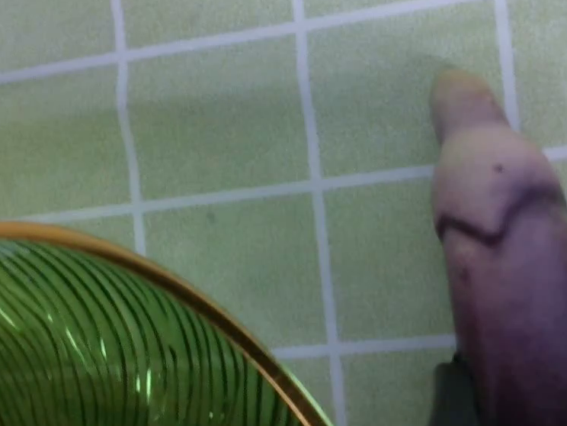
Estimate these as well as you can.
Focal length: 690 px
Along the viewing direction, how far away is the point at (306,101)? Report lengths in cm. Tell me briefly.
Maybe 18.0 cm.
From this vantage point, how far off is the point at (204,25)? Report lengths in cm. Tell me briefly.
About 19.1 cm from the camera.
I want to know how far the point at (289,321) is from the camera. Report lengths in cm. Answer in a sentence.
It's 17.6 cm away.
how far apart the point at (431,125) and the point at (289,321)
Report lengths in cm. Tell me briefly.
Approximately 6.1 cm.
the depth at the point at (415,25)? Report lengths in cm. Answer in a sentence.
The depth is 17.3 cm.
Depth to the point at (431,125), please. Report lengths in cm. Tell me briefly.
Somewhere near 16.9 cm.
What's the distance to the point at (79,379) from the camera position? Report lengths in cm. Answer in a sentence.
The camera is 17.8 cm from the point at (79,379).
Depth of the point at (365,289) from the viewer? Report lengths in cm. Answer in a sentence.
Its depth is about 17.1 cm.
